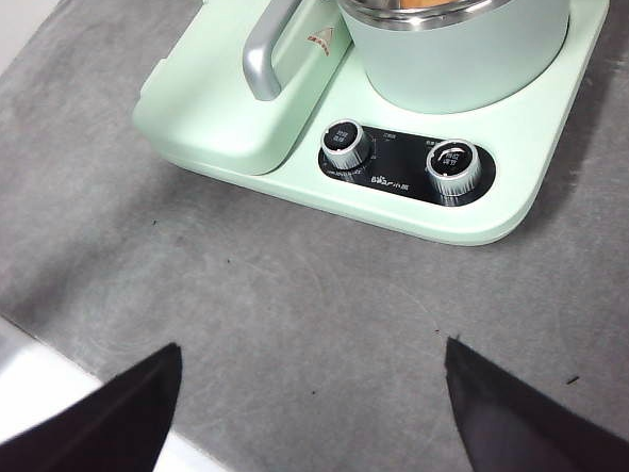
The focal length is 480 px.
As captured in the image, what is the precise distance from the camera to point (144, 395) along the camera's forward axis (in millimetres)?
98

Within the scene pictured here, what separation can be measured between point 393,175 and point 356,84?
10.0 centimetres

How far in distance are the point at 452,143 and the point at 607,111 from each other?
14.5 centimetres

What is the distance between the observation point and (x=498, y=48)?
0.997 feet

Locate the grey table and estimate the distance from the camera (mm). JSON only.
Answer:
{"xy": [315, 297], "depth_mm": 389}

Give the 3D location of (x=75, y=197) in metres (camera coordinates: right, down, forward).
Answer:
(-0.279, -0.045, 0.561)

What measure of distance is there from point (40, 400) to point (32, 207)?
24.9cm

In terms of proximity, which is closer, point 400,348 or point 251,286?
point 400,348

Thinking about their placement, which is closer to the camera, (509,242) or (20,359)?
(509,242)

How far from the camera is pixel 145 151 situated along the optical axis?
1.816 feet

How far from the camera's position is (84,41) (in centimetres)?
72.3

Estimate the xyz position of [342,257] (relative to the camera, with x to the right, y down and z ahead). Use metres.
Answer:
(0.023, 0.018, 0.398)

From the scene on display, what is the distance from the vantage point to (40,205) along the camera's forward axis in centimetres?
57.8

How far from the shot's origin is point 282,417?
35.4cm

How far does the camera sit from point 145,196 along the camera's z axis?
1.700 ft

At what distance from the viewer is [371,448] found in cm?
32.2

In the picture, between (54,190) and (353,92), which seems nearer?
(353,92)

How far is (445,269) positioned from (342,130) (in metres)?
0.130
